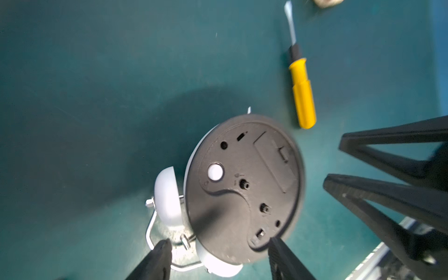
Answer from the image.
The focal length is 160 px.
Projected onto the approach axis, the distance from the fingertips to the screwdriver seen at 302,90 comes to 147 millimeters.
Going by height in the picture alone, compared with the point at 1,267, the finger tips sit higher.
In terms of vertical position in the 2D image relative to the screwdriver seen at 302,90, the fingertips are further down.
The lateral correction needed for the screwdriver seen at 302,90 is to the right.
